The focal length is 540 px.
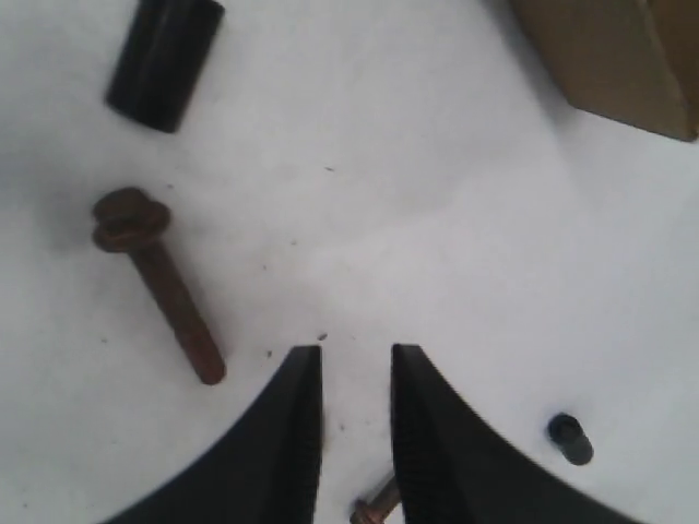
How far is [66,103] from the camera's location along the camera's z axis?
132mm

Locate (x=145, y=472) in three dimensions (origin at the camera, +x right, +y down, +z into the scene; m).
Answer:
(-0.072, 0.082, 0.192)

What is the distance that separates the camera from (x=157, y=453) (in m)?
0.19

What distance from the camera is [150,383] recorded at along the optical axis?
0.580 feet

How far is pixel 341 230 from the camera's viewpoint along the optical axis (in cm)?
18.6

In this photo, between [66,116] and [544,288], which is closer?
[66,116]

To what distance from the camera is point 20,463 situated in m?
0.17

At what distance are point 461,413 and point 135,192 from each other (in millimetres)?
101

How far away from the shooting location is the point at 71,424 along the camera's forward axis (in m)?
0.17

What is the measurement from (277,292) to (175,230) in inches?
1.67

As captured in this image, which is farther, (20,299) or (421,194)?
(421,194)

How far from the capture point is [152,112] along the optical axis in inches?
5.09

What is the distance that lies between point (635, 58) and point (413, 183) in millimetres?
76

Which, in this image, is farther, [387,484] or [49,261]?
[387,484]

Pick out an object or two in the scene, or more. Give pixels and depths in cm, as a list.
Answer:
- black sleeve [164,60]: 12.5 cm

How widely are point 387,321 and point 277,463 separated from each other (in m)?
0.14

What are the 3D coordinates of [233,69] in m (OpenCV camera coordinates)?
(-0.032, -0.046, 0.147)

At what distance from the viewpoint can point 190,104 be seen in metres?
0.14
